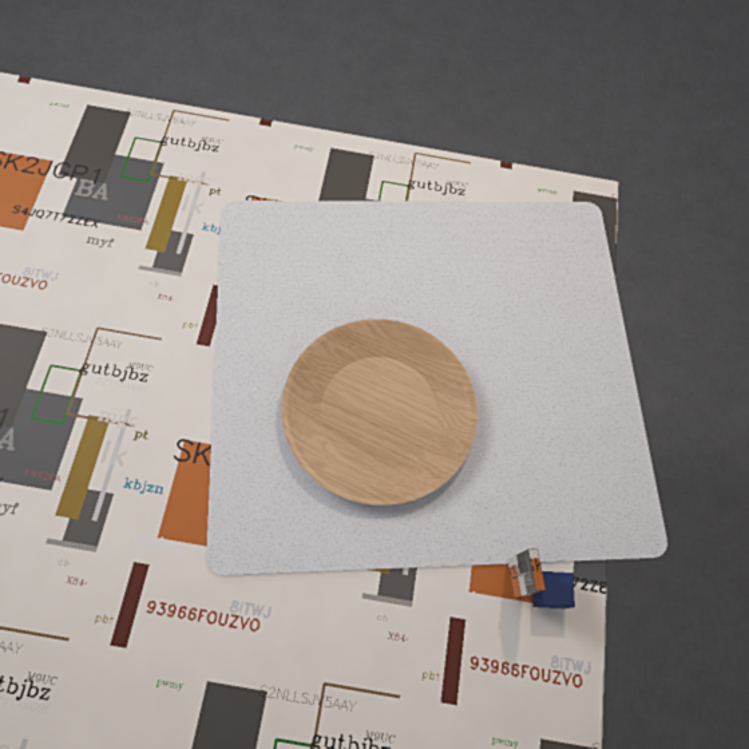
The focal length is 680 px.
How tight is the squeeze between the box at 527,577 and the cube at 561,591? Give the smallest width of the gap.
0.010 meters
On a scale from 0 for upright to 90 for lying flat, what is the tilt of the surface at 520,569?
0°
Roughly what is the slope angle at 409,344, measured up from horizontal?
19°
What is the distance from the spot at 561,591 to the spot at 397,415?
0.242 meters
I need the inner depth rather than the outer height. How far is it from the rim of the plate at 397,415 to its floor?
0.013 meters
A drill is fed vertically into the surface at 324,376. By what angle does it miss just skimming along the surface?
73°
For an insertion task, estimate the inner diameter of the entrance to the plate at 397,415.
0.205 meters
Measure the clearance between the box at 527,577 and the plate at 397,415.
0.098 meters
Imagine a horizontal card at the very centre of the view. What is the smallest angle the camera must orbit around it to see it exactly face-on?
22°
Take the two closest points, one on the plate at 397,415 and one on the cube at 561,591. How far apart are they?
0.125 meters
